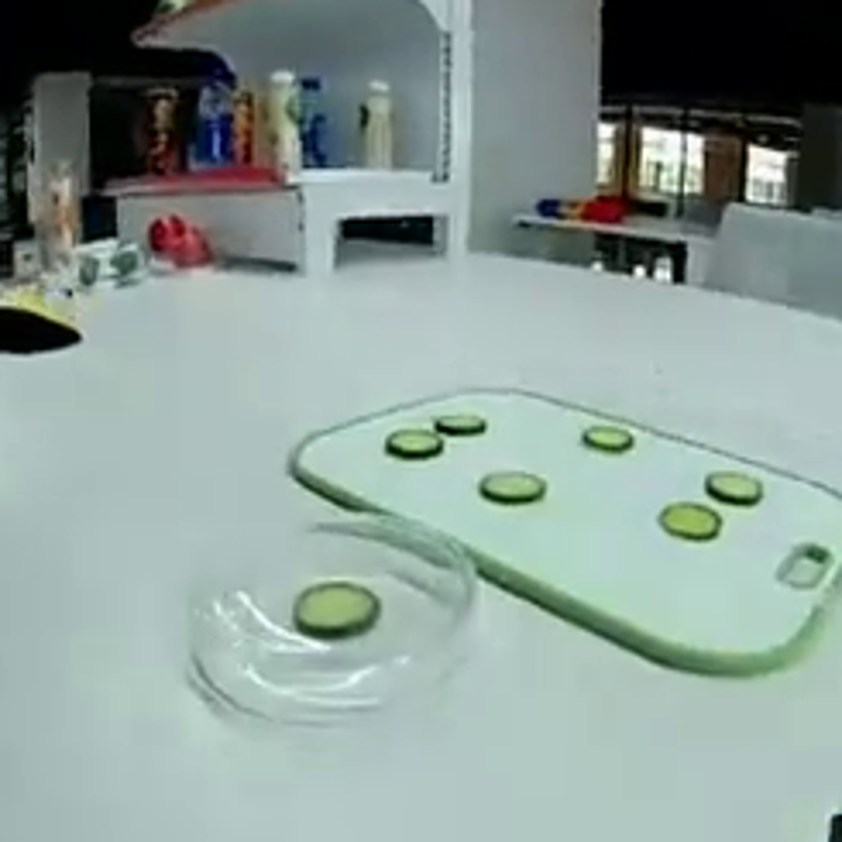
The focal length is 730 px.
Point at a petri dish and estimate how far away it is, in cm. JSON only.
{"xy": [283, 651], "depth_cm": 25.3}
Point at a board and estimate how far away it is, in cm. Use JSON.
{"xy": [733, 599], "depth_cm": 26.9}
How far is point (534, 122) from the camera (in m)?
3.011
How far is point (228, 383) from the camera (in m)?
0.558
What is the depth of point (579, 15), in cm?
307.5
